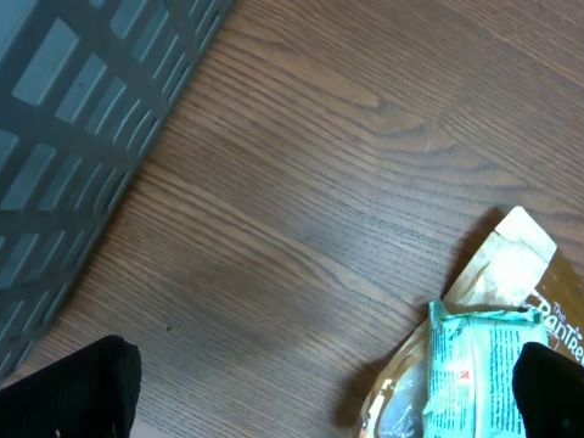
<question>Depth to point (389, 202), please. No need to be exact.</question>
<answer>11 inches</answer>
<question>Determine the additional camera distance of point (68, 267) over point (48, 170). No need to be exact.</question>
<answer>3 inches</answer>
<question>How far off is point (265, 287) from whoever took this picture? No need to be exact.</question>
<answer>11 inches</answer>
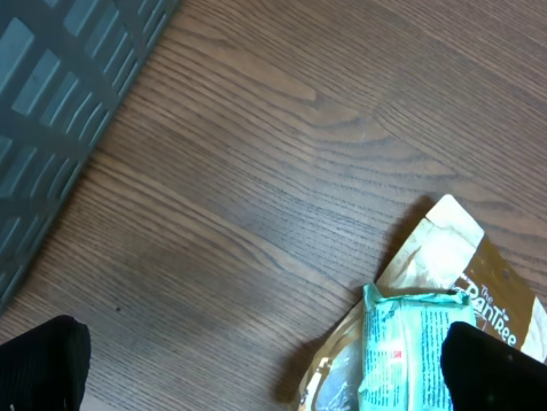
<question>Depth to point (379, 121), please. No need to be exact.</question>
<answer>12 inches</answer>
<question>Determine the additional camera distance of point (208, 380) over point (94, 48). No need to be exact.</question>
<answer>4 inches</answer>
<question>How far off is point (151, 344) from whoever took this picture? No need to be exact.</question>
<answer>11 inches</answer>
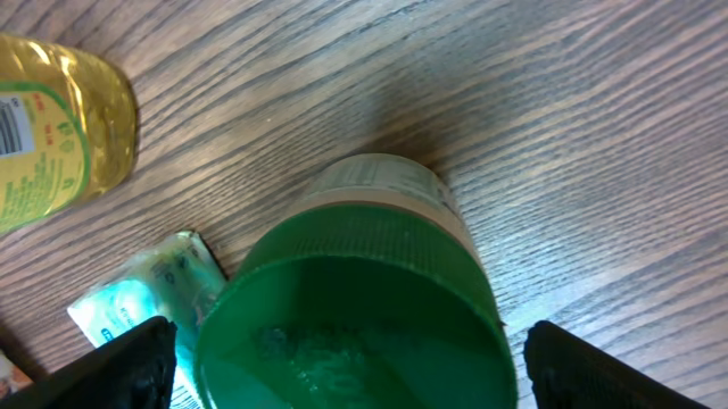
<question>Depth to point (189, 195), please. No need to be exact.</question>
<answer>6 inches</answer>
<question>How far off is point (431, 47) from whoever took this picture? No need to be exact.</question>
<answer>5 inches</answer>
